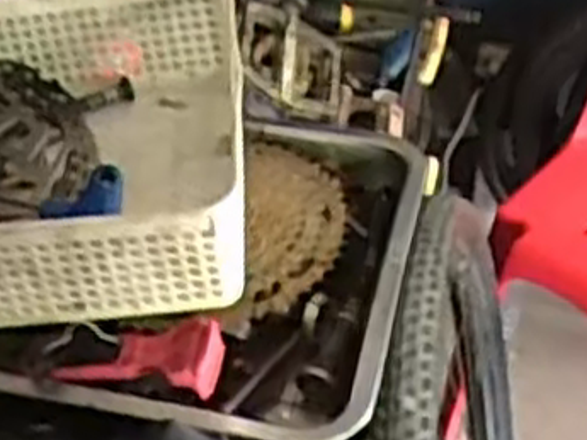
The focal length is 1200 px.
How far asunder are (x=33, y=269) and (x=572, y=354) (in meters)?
1.544

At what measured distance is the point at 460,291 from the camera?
1.468 meters

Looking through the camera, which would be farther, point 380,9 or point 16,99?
point 380,9

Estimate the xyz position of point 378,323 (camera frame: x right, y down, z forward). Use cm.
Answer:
(5.0, 6.1, 71.2)

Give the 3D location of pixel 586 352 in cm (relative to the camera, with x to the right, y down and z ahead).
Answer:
(49.2, 22.3, 205.7)

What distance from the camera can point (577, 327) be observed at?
2.111m

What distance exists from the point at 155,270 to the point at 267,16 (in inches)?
15.68

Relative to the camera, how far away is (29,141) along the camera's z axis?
2.465 feet

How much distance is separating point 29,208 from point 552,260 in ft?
3.193

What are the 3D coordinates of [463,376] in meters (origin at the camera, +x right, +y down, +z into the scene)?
(0.207, 0.190, 1.487)

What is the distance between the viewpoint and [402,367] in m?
1.078

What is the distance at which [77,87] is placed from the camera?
0.836 m

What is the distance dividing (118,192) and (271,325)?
12.3 centimetres

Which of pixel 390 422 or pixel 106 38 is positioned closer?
pixel 106 38

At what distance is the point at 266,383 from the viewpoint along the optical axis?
2.339 ft

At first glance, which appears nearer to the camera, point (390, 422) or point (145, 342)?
point (145, 342)

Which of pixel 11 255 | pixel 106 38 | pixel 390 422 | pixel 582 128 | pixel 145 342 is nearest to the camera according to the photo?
pixel 11 255

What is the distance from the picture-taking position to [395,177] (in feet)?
2.733

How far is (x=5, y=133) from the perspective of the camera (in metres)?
0.742

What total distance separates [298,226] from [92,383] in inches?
6.65

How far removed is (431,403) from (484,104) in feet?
3.720

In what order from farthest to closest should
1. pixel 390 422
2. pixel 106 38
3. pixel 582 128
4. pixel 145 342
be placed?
pixel 582 128
pixel 390 422
pixel 106 38
pixel 145 342

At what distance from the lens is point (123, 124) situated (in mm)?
799
